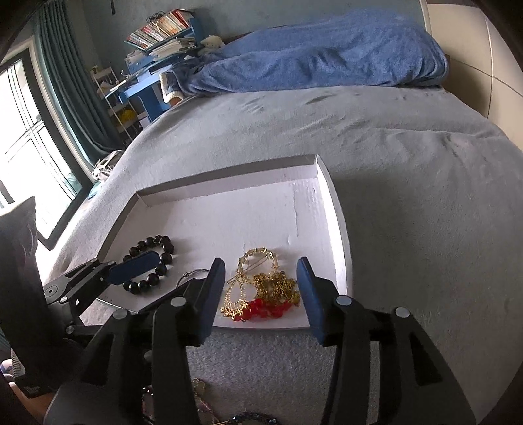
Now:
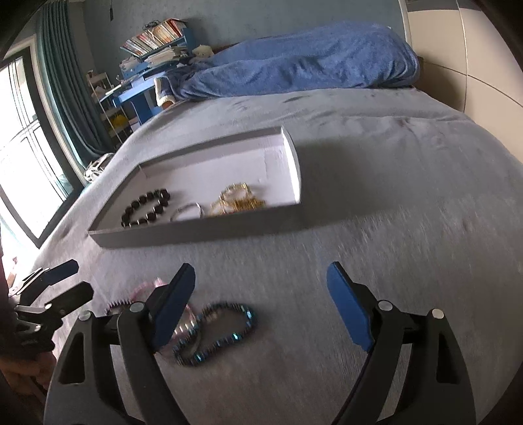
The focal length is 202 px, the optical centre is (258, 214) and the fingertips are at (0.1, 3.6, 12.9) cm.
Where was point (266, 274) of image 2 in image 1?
[296, 385]
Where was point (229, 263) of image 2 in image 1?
[253, 368]
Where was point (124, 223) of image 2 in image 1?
[123, 282]
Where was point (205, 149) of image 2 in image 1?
[216, 179]
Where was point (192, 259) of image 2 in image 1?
[208, 355]
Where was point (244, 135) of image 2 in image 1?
[267, 163]
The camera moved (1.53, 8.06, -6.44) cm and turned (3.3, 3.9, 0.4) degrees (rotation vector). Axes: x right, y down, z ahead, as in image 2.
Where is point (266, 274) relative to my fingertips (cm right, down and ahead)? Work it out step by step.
In image 1: (296, 385)
Lens distortion: too large to triangulate
Depth ≈ 16.3 cm
Right of the camera ≈ 0.7 cm
Down from the camera ≈ 5.0 cm
Offset = (right, down, depth) - fingertips = (0.7, 5.0, 16.3) - (0.1, 3.6, 12.9) = (0.6, 1.4, 3.4) cm
Would the fingertips close on that exact spot? no
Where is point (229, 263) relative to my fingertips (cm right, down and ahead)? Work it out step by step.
In image 1: (253, 368)
Lens distortion: too large to triangulate
Depth ≈ 17.9 cm
Right of the camera = (x - centre x) · depth / focal length = (229 - 258) · 17.9 / 202 = -2.6 cm
Down from the camera = (y - centre y) · depth / focal length = (263 - 214) · 17.9 / 202 = 4.3 cm
Offset = (right, down, depth) - fingertips = (-2.6, 4.3, 17.9) - (0.1, 3.6, 12.9) = (-2.7, 0.7, 5.0) cm
Would the fingertips close on that exact spot? no
